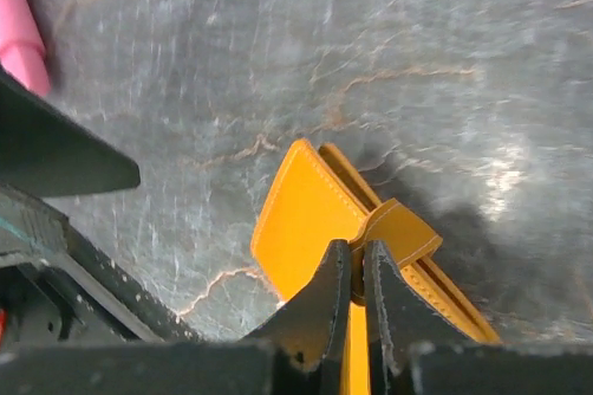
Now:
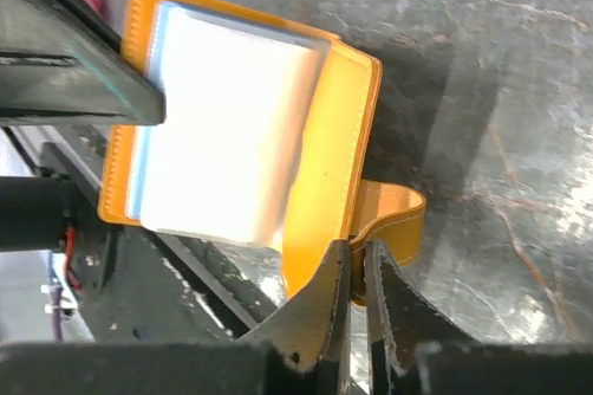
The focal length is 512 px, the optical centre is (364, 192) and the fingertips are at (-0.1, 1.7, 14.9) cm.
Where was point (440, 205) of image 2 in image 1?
[515, 336]
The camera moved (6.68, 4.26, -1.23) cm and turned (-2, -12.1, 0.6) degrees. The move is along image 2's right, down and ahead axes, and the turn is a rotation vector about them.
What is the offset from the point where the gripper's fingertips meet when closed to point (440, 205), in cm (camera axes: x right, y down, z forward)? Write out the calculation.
Same point in image 1: (515, 336)
Lens distortion: small
With the camera's turn undone = (515, 336) rotated by (2, 12.1, -0.6) degrees = (642, 327)
Disparity in x = 642 - 440 = 202 px
Pixels from centre = 642 - 364 = 278 px
Depth = (focal length * move right - pixels from centre * move ahead) / disparity = (512 * 6.68 - 278 * (-1.23)) / 202 = (3420.16 - (-341.94)) / 202 = 3762.1 / 202 = 18.6 cm
Right of the camera = (x - centre x) * depth / focal length = (440 - 364) * 18.6 / 512 = 2.8 cm
Down from the camera = (y - centre y) * depth / focal length = (205 - 192) * 18.6 / 512 = 0.5 cm
From the fingertips = (right, down, depth) - fingertips = (2.8, 0.5, 18.6) - (-0.1, 1.7, 14.9) = (2.9, -1.2, 3.7) cm
Would closing now pinch that exact spot? no
